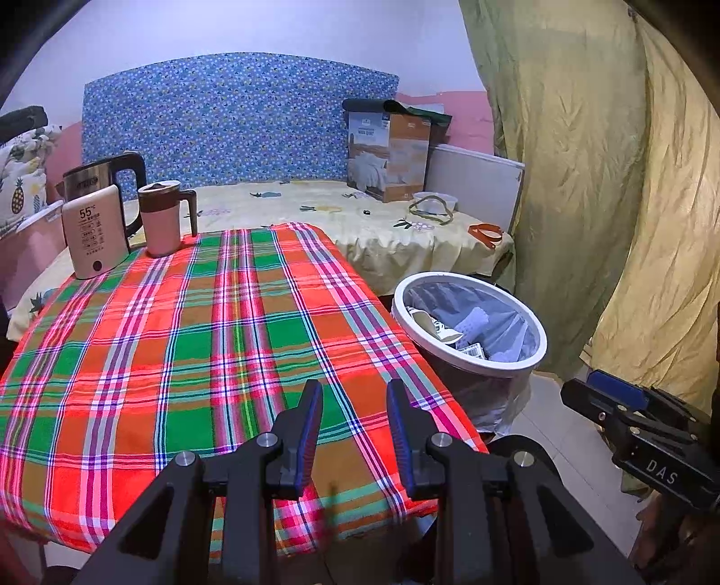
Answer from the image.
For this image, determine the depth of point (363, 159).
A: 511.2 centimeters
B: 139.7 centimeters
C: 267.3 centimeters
B

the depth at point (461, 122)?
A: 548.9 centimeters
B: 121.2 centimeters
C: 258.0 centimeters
B

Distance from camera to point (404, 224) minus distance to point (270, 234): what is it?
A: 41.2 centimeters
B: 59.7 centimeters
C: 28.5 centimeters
A

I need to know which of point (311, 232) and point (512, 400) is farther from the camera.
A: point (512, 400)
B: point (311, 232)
B

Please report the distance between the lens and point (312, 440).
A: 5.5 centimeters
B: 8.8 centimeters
B

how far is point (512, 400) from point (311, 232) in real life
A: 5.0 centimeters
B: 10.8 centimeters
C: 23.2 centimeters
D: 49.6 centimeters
D

